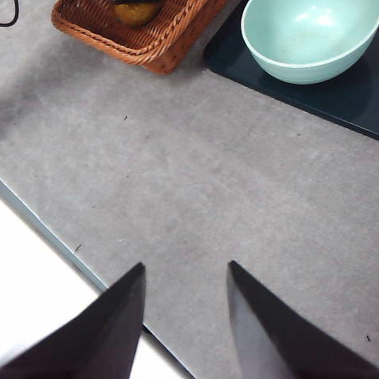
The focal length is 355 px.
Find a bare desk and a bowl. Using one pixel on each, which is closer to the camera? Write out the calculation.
Bare desk: at (242, 198), depth ≈ 33.4 cm
Bowl: at (311, 37), depth ≈ 37.3 cm
Depths: 33.4 < 37.3
Answer: bare desk
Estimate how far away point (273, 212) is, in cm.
31.9
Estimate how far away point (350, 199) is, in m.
0.302
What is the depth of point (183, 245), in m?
0.336
